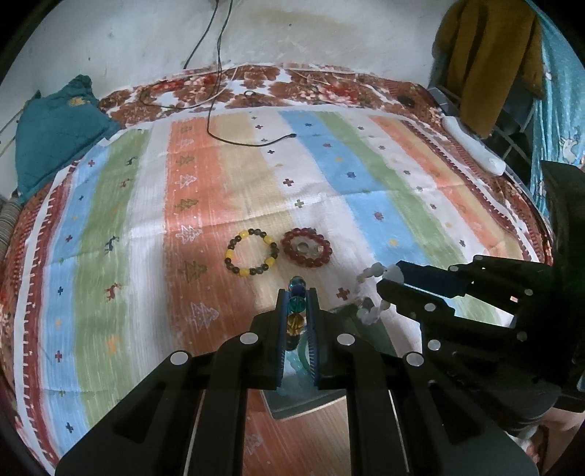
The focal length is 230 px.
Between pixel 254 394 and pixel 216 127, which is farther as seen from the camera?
pixel 216 127

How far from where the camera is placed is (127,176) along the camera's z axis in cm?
36.8

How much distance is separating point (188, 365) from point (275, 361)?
0.100 ft

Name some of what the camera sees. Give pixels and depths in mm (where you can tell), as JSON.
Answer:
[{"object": "white power strip", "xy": [471, 145], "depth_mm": 736}, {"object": "striped cloth", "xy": [146, 220], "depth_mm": 315}, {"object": "teal cushion", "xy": [55, 128]}, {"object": "black cable", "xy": [253, 146]}, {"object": "multicolour bead bracelet", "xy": [296, 308]}, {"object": "red bead bracelet", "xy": [306, 247]}]

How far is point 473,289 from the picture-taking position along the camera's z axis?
4.73 inches

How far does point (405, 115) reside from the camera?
2.676 ft

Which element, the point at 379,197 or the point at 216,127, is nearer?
the point at 379,197

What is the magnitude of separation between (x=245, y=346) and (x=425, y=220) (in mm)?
472

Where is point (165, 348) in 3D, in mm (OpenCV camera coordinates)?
(-157, 128, 215)

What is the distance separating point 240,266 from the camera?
1.007 ft

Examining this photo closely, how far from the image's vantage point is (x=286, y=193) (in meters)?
0.398

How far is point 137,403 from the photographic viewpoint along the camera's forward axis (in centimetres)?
4.1

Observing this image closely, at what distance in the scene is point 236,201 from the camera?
1.224 feet

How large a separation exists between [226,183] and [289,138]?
220mm

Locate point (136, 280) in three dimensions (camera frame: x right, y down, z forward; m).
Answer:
(-0.229, 0.055, 0.259)

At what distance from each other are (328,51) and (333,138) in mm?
638

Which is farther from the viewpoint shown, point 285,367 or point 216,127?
point 216,127

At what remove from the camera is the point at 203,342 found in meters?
0.231
